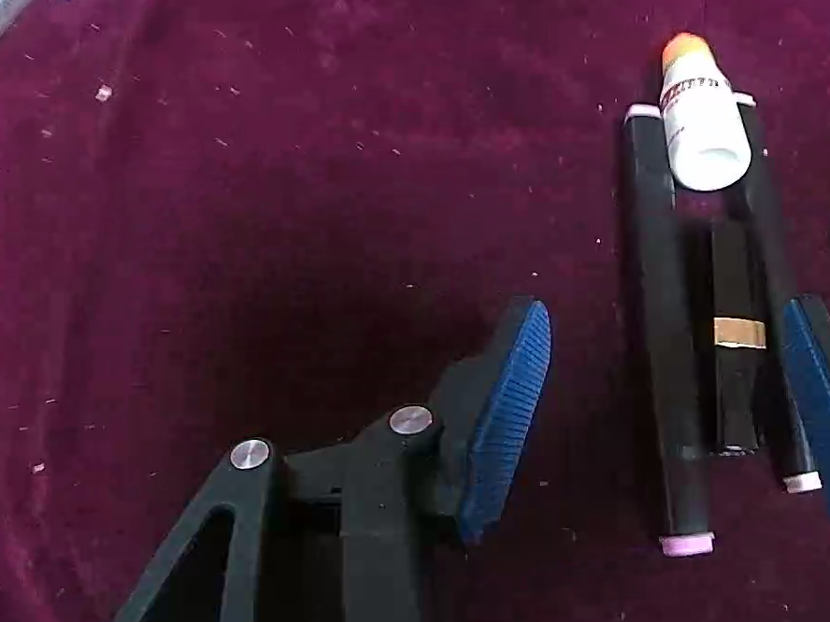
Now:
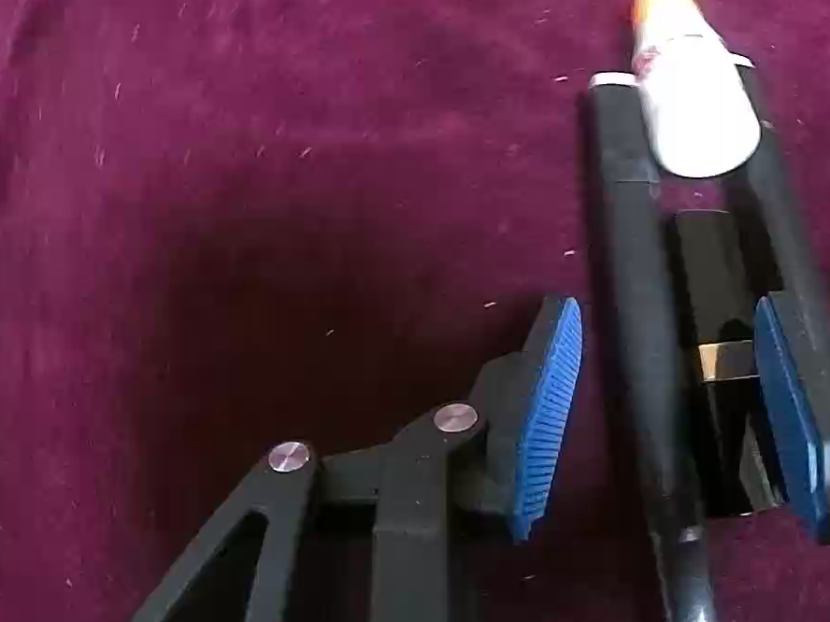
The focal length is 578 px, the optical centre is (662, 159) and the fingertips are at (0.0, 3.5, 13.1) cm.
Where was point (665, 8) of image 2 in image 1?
[685, 54]
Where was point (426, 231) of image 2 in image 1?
[492, 223]
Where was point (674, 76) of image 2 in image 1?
[689, 110]
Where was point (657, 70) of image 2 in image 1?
[677, 105]
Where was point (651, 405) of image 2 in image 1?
[665, 362]
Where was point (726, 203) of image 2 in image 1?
[728, 212]
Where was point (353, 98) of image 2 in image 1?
[435, 115]
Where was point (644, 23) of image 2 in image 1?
[670, 66]
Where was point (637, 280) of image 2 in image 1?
[655, 268]
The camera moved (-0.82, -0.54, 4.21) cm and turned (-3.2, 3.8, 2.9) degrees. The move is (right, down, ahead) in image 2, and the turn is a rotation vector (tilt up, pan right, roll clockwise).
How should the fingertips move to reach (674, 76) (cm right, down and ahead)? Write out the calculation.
Match in image 1: (689, 110)
Lens distortion: small
With the camera's turn undone = (689, 110) rotated by (3.2, -3.8, -2.9) degrees = (647, 77)
Disparity in x = 647 - 674 = -27 px
Pixels from centre = 647 - 662 = -15 px
Depth = (focal length · move right - pixels from centre · move ahead) / disparity = (578 · (-0.82) - (-15) · 4.21) / (-27) = (-473.96 - (-63.15)) / (-27) = -410.81 / (-27) = 15.2 cm
Right of the camera = (x - centre x) · depth / focal length = (674 - 662) · 15.2 / 578 = 0.3 cm
Down from the camera = (y - centre y) · depth / focal length = (76 - 159) · 15.2 / 578 = -2.2 cm
Offset = (right, down, depth) - fingertips = (0.3, -2.2, 15.2) - (0.0, 3.5, 13.1) = (0.3, -5.7, 2.1) cm
Between the fingers? no
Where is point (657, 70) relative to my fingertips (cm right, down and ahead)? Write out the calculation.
Match in image 1: (677, 105)
Lens distortion: small
With the camera's turn undone = (677, 105) rotated by (3.2, -3.8, -2.9) degrees = (635, 72)
Disparity in x = 635 - 657 = -22 px
Pixels from centre = 635 - 662 = -27 px
Depth = (focal length · move right - pixels from centre · move ahead) / disparity = (578 · (-0.82) - (-27) · 4.21) / (-22) = (-473.96 - (-113.67)) / (-22) = -360.29 / (-22) = 16.4 cm
Right of the camera = (x - centre x) · depth / focal length = (657 - 662) · 16.4 / 578 = -0.1 cm
Down from the camera = (y - centre y) · depth / focal length = (70 - 159) · 16.4 / 578 = -2.5 cm
Offset = (right, down, depth) - fingertips = (-0.1, -2.5, 16.4) - (0.0, 3.5, 13.1) = (-0.1, -6.0, 3.3) cm
Between the fingers? no
